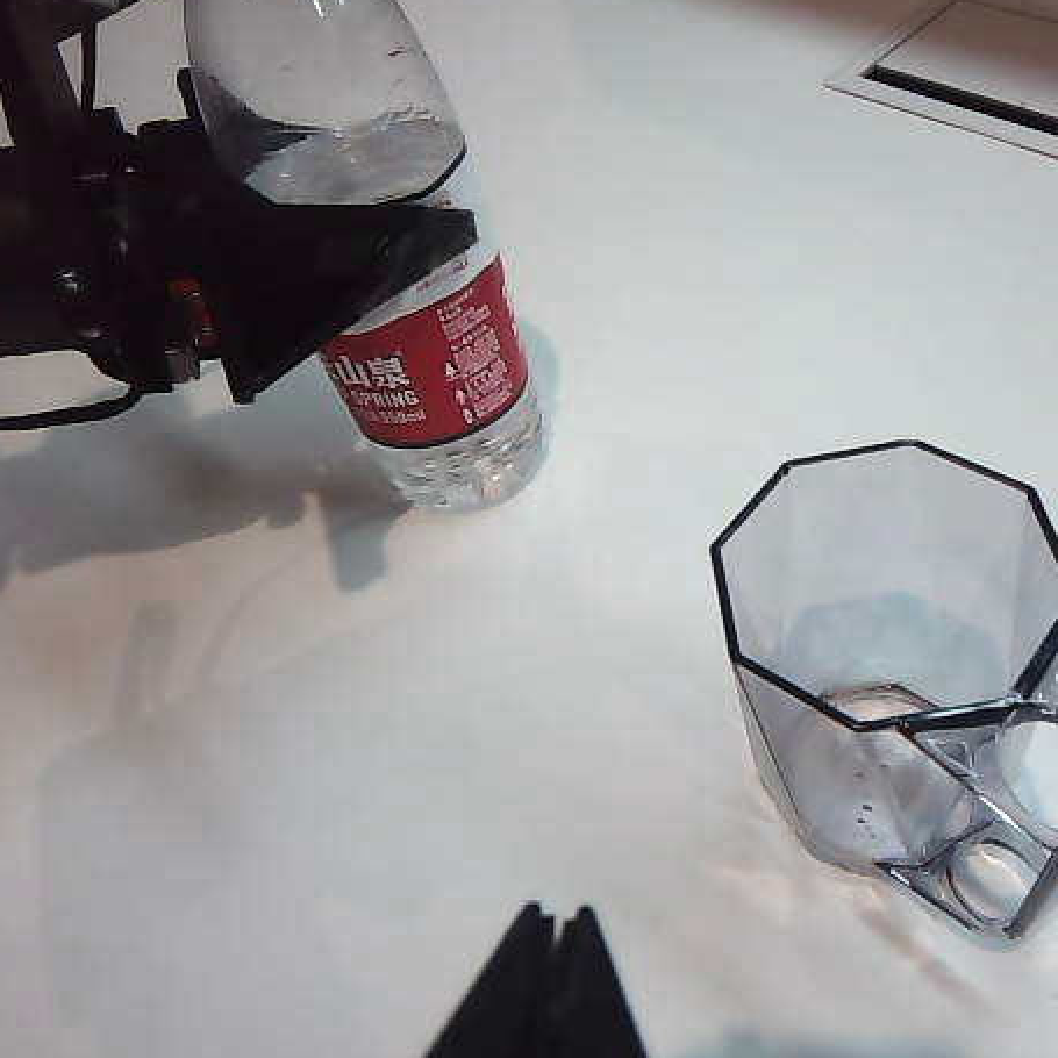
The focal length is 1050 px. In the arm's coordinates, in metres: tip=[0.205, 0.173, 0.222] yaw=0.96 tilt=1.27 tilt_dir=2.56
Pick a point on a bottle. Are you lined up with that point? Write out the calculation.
Bottle: pixel (326, 108)
Going straight down, the gripper lands: below the picture
Offset right in the picture ~ -0.089 m
Offset up in the picture ~ 0.234 m
Picture right, in the arm's axes = (cos(yaw), sin(yaw)) = (cos(0.96), sin(0.96)) = (0.574, 0.819)
Picture up, in the arm's axes = (-sin(yaw), cos(yaw)) = (-0.819, 0.574)
Move = offset right * picture right + offset up * picture up = -0.089 * (0.574, 0.819) + 0.234 * (-0.819, 0.574) = (-0.243, 0.061) m
Goal = tip + move = (0.205, 0.173) + (-0.243, 0.061) = (-0.038, 0.234) m
Distance to move = sqrt((-0.243)**2 + 0.061**2) = 0.251 m
Lined up (within 0.02 m)? 0.251 >= 0.02, so no
